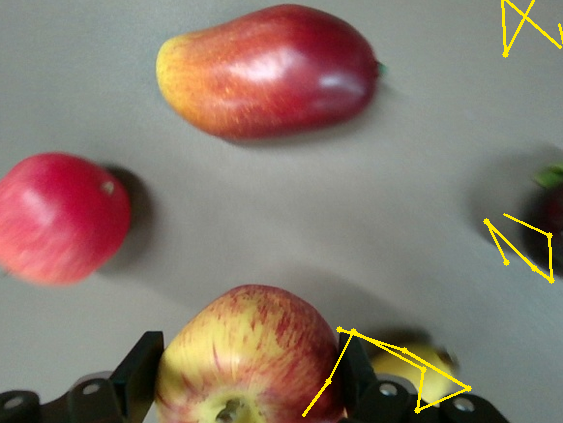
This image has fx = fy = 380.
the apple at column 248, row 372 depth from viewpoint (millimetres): 118
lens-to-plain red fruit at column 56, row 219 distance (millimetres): 193
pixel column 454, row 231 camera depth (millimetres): 232
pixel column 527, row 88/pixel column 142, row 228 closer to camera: pixel column 527, row 88
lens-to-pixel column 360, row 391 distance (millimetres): 115
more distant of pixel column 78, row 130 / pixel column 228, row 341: pixel column 78, row 130
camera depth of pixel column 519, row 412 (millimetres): 240
